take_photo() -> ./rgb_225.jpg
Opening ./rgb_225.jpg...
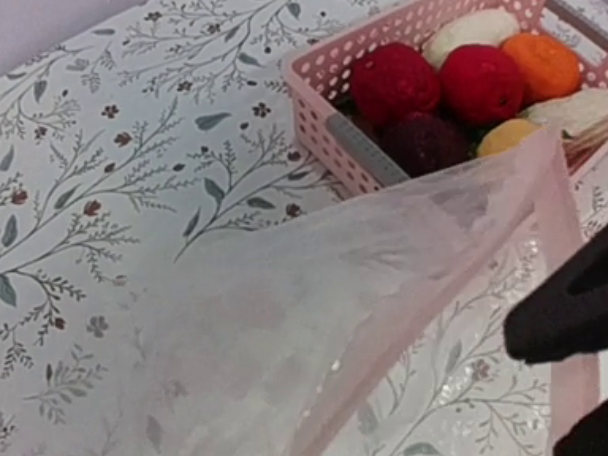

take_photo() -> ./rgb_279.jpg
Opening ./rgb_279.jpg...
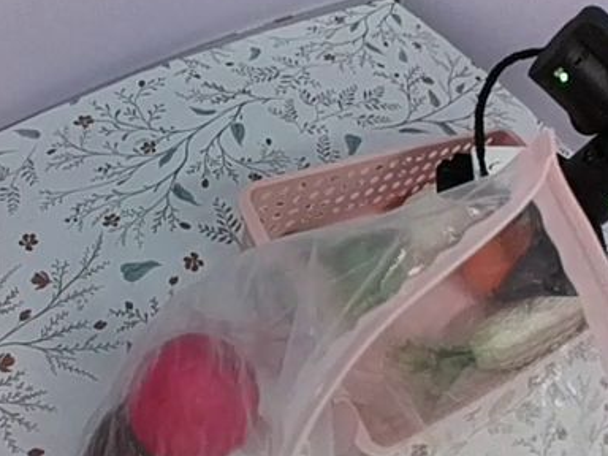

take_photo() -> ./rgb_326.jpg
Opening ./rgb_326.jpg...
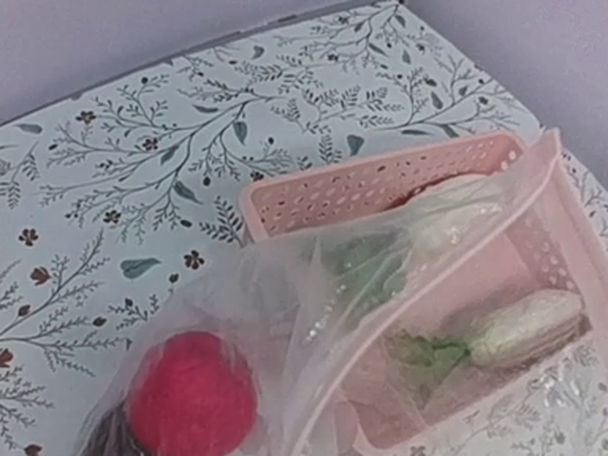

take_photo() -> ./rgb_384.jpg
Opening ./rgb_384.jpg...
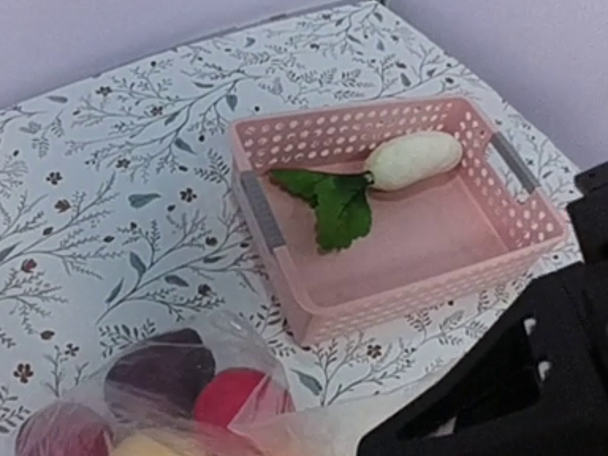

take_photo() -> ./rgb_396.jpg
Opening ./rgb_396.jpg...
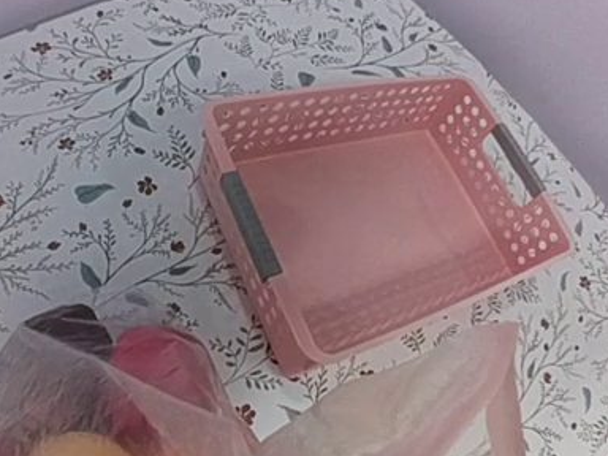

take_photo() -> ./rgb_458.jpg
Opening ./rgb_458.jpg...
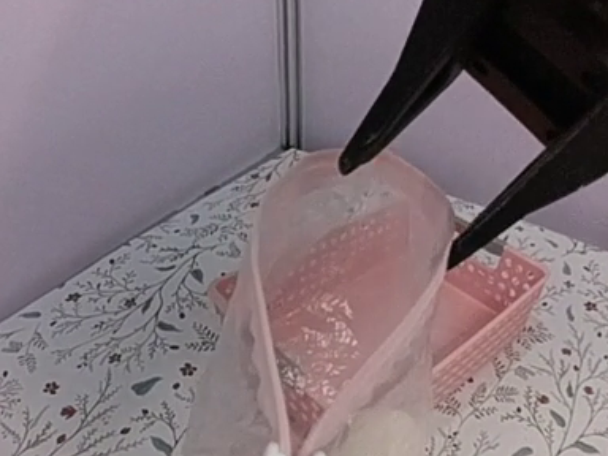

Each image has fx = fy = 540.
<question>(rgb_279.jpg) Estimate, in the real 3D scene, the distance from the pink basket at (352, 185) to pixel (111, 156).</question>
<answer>Looks like 225mm.</answer>
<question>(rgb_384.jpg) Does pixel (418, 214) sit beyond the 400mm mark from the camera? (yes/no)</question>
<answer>yes</answer>
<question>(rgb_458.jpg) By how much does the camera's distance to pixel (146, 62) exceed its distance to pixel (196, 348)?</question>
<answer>My estimate is 126mm.</answer>
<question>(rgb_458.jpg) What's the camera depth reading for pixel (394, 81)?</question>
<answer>Looks like 161mm.</answer>
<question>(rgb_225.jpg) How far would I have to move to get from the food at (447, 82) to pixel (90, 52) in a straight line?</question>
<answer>The distance is about 360mm.</answer>
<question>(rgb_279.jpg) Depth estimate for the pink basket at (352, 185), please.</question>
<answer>It's 439mm away.</answer>
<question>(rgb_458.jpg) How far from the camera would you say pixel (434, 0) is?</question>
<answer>Estimated at 153mm.</answer>
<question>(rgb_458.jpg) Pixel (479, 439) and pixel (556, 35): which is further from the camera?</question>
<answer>Pixel (479, 439).</answer>
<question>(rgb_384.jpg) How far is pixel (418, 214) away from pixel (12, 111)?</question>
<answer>I'd say 480mm.</answer>
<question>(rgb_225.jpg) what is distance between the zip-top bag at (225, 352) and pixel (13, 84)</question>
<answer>Approximately 373mm.</answer>
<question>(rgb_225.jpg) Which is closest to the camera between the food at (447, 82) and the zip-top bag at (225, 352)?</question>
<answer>Pretty sure it's the zip-top bag.</answer>
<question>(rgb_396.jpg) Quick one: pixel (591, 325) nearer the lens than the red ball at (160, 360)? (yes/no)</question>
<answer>no</answer>
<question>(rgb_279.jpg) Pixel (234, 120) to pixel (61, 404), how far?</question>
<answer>Looks like 322mm.</answer>
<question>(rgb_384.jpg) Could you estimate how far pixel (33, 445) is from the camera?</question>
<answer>It's roughly 336mm from the lens.</answer>
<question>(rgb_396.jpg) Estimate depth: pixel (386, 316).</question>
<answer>Roughly 445mm.</answer>
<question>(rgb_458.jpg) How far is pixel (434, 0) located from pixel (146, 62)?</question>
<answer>Straight line: 590mm.</answer>
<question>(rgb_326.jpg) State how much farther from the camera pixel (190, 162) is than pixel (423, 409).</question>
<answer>Close to 96mm.</answer>
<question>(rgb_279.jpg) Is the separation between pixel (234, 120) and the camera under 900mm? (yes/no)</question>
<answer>yes</answer>
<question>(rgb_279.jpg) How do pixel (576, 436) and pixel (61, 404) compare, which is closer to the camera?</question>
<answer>The nearer one is pixel (61, 404).</answer>
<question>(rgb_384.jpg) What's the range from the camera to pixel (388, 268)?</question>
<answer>I'd say 522mm.</answer>
